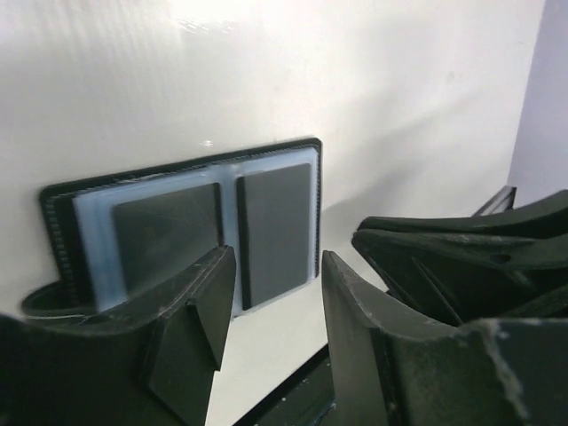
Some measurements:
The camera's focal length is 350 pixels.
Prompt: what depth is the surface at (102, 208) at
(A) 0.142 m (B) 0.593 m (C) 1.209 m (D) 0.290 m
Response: (A) 0.142 m

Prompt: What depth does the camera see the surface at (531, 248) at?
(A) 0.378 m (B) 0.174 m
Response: (B) 0.174 m

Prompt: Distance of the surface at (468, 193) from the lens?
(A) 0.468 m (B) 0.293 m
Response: (A) 0.468 m

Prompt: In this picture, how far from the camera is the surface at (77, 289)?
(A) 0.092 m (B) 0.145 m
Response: (B) 0.145 m

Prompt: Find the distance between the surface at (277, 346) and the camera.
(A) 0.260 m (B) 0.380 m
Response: (A) 0.260 m

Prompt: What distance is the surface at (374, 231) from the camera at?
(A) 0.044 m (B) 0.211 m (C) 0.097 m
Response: (B) 0.211 m

